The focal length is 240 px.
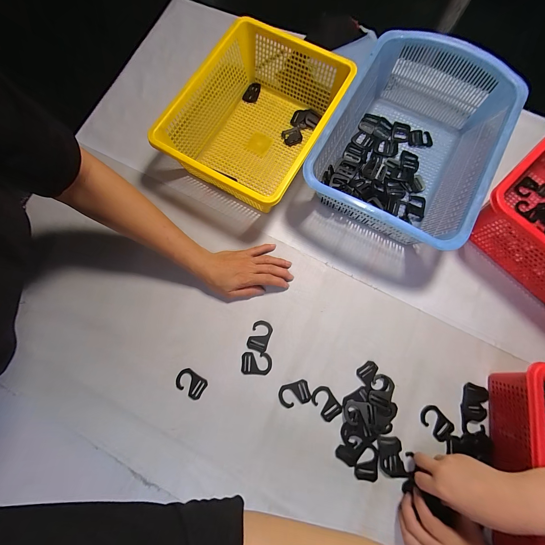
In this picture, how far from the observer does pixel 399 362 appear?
0.406 m

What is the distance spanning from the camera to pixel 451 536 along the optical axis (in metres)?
0.303

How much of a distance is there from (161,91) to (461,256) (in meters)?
0.694

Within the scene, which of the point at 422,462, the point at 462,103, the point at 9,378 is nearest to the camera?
the point at 422,462

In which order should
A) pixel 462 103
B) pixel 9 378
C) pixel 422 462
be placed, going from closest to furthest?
pixel 422 462 → pixel 9 378 → pixel 462 103

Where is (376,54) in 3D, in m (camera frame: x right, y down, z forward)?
(0.182, -0.379, 0.423)

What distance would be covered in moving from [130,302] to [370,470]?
0.481 meters

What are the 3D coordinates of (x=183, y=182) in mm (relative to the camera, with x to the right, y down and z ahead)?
(-174, -177, 477)

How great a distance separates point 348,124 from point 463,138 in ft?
0.763

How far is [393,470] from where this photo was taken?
0.368 metres

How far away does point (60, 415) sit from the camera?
394 mm

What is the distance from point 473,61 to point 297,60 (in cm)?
30.4

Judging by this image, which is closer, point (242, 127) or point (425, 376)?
point (425, 376)

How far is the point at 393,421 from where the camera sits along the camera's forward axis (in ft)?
1.256

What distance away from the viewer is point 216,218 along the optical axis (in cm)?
46.4

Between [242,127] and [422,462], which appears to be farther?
[242,127]

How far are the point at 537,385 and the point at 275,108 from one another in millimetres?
626

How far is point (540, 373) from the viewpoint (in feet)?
1.009

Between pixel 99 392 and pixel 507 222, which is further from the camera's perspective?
pixel 99 392

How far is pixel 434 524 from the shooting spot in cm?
31.2

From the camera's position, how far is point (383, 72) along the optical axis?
18.18 inches

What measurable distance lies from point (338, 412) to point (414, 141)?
1.736 ft

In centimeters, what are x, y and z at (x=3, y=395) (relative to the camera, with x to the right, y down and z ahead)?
(-43.4, 19.8, 39.1)
